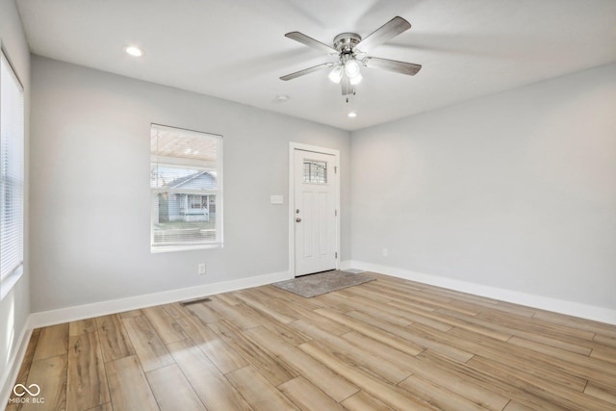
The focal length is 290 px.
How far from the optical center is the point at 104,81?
3.07 meters

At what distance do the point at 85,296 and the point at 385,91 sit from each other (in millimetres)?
4022

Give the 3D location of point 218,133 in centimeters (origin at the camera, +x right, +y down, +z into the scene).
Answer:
(-119, -95, 383)

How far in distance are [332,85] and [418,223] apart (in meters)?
2.46

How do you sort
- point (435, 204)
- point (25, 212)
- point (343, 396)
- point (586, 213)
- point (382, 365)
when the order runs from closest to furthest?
point (343, 396) < point (382, 365) < point (25, 212) < point (586, 213) < point (435, 204)

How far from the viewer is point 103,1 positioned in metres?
2.04

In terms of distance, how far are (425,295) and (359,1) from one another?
3345mm

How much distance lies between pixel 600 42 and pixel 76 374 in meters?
4.88

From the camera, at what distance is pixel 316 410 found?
163 centimetres

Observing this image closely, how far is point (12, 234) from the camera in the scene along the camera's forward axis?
2.17 metres

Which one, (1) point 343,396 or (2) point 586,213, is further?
(2) point 586,213

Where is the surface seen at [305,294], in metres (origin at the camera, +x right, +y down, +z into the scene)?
(-0.03, 1.15, 3.77)

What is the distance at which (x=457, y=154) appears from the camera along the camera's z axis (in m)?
4.04

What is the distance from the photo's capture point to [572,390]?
1.85 meters

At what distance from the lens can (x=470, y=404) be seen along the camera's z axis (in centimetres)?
170

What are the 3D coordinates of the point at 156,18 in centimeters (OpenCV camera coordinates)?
(-116, -143, 222)

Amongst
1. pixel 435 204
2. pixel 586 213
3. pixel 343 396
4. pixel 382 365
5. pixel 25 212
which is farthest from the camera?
pixel 435 204

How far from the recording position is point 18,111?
2.34 meters

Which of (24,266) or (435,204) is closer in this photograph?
(24,266)

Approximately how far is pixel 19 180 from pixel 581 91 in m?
5.36

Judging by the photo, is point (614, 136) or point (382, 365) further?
point (614, 136)

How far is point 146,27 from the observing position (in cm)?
233

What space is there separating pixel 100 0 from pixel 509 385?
3.79m
